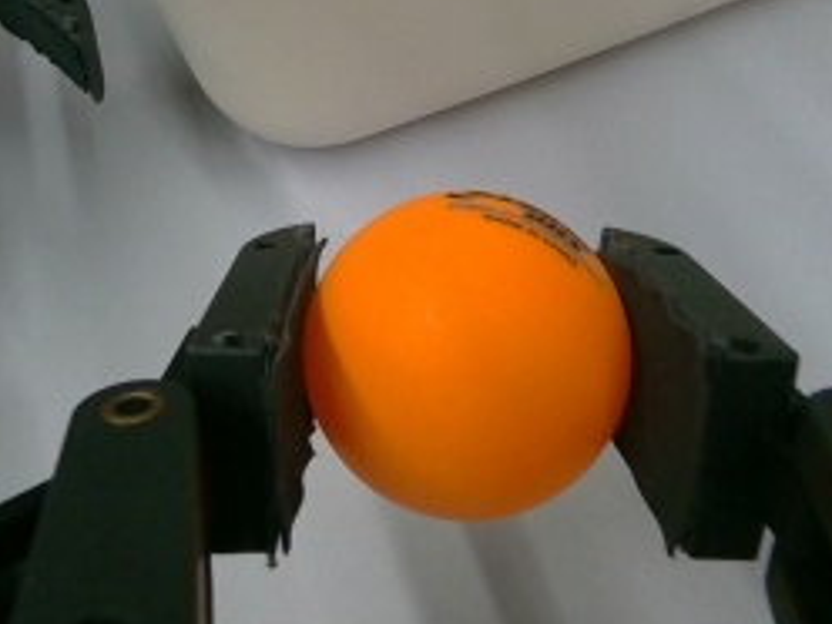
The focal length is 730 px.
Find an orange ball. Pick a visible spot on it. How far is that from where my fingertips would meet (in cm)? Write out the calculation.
Where the fingertips would meet: at (442, 270), depth ≈ 11.2 cm
Orange ball: at (468, 347), depth ≈ 6.4 cm
Ahead = object depth - fingertip depth = 6.4 - 11.2 = -4.8 cm
Right of the fingertips ≈ -0.2 cm
Down from the fingertips ≈ 0.4 cm
Total distance = sqrt(ahead^2 + right^2 + down^2) = sqrt((-4.8)^2 + (-0.2)^2 + 0.4^2) = 4.8 cm
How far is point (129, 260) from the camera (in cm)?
18.4
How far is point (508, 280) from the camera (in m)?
0.066
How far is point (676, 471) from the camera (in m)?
0.070
